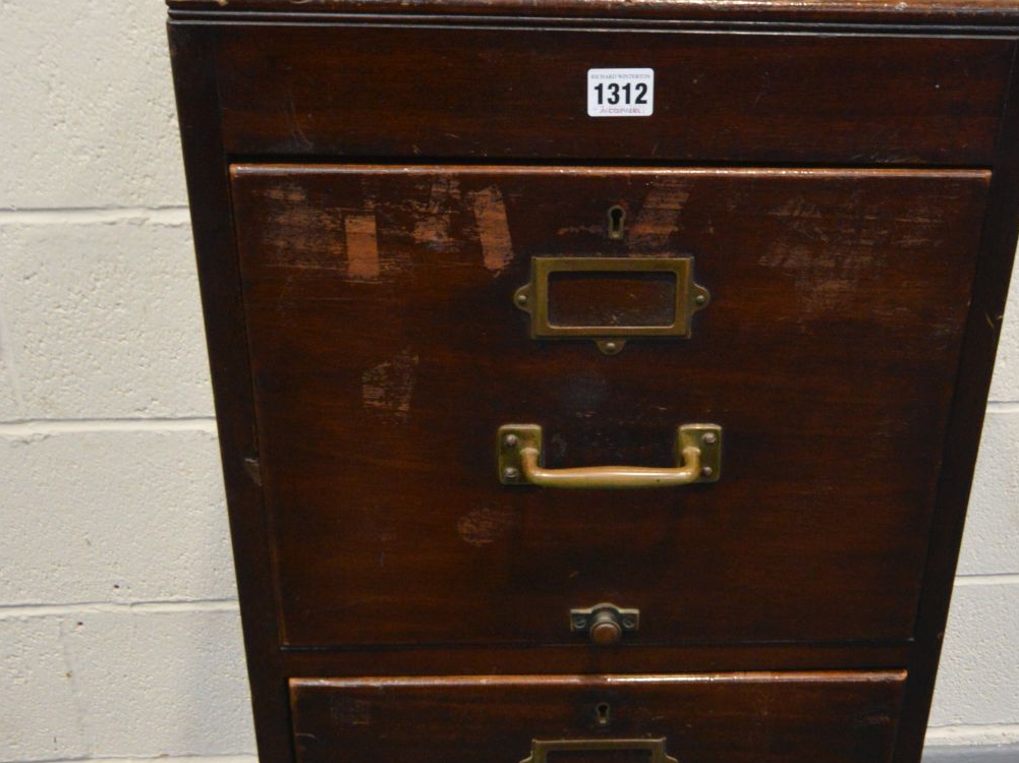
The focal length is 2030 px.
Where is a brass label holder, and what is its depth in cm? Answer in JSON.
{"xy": [611, 271], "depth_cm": 109.1}
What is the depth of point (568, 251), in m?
1.088
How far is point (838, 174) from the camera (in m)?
1.083
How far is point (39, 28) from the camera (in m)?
1.625
